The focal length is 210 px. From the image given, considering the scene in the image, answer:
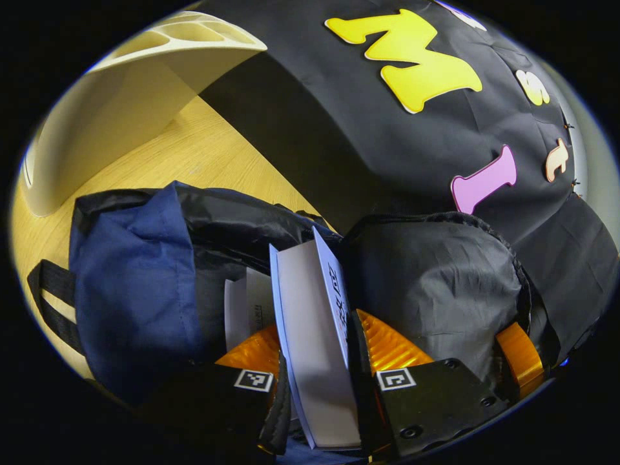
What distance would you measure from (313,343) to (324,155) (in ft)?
1.292

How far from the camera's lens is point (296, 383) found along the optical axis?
0.083 metres

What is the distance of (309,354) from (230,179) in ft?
0.928

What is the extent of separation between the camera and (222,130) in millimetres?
317

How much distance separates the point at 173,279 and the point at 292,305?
87 millimetres

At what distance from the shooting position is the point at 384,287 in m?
0.137

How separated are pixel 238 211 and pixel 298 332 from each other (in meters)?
0.110

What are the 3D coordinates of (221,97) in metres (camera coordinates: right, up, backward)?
(-0.188, 0.310, -0.299)

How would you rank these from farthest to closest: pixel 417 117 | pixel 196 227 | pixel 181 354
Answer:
pixel 417 117
pixel 196 227
pixel 181 354

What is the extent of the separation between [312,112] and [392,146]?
0.184 metres

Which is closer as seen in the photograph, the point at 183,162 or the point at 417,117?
the point at 183,162

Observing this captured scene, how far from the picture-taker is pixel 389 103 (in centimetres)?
30.5

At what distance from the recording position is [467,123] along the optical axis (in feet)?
0.971

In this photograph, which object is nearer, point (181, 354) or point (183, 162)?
point (181, 354)

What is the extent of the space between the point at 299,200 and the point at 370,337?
1.267 ft

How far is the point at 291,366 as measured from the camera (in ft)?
0.291

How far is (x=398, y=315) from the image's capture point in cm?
11.9

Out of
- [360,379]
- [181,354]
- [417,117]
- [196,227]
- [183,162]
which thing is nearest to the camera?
[360,379]

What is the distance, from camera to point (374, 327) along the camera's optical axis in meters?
0.111

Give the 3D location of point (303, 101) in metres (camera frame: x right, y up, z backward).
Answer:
(-0.019, 0.282, -0.316)

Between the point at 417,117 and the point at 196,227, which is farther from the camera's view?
the point at 417,117

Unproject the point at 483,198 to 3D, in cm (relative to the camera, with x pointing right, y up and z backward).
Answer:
(47.1, 11.0, -40.5)

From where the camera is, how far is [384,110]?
0.317 m
